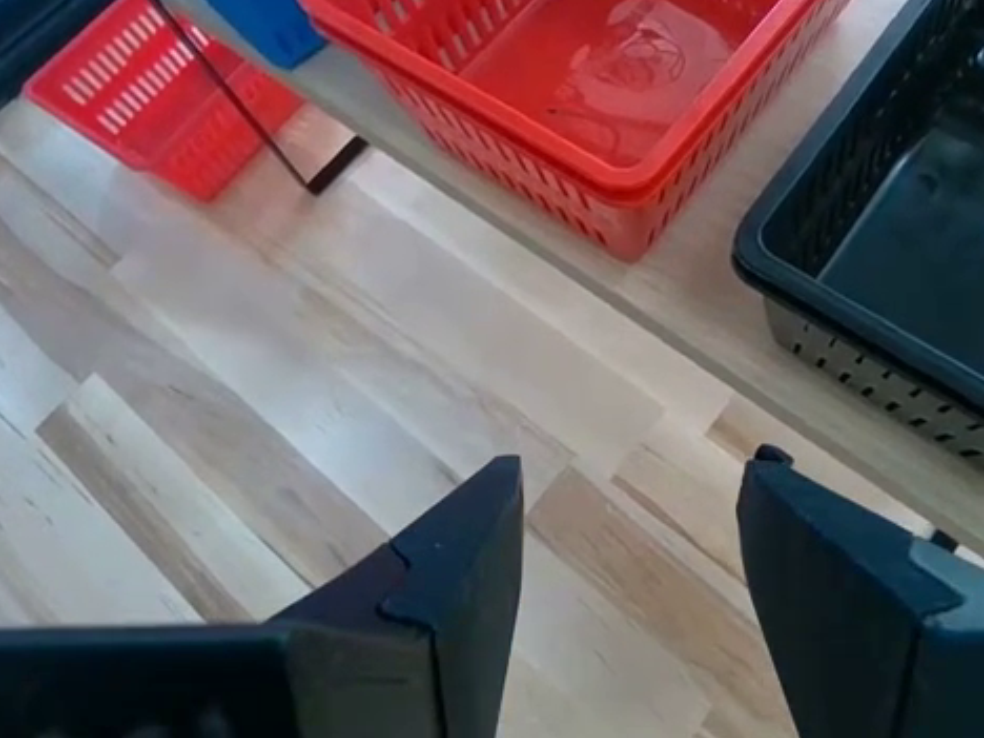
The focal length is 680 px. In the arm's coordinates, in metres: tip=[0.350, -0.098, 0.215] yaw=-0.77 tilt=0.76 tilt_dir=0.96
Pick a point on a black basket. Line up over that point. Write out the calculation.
Black basket: at (982, 255)
Going straight down, the gripper lands at: (663, 590)
Gap right in the image ≈ 0.095 m
Gap up in the image ≈ 0.078 m
Image right, in the arm's axes = (cos(yaw), sin(yaw)) = (cos(-0.77), sin(-0.77)) = (0.718, -0.696)
Image up, in the arm's axes = (-sin(yaw), cos(yaw)) = (0.696, 0.718)
Move = gap right · image right + gap up · image up = 0.095 · (0.718, -0.696) + 0.078 · (0.696, 0.718) = (0.122, -0.010) m
New position = tip + move = (0.350, -0.098) + (0.122, -0.010) = (0.472, -0.108) m
Distance to move = √(0.122² + (-0.010)²) = 0.122 m
Lined up already (within 0.02 m)? 0.122 ≥ 0.02, so no
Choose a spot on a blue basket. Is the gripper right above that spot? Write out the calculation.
Blue basket: at (272, 24)
Going straight down, the gripper lands at: (663, 590)
Gap right in the image ≈ -0.123 m
Gap up in the image ≈ 0.174 m
Image right, in the arm's axes = (cos(yaw), sin(yaw)) = (cos(-0.77), sin(-0.77)) = (0.718, -0.696)
Image up, in the arm's axes = (-sin(yaw), cos(yaw)) = (0.696, 0.718)
Move = gap right · image right + gap up · image up = -0.123 · (0.718, -0.696) + 0.174 · (0.696, 0.718) = (0.033, 0.211) m
New position = tip + move = (0.350, -0.098) + (0.033, 0.211) = (0.383, 0.113) m
Distance to move = √(0.033² + 0.211²) = 0.214 m
Lined up (within 0.02 m)? 0.214 ≥ 0.02, so no
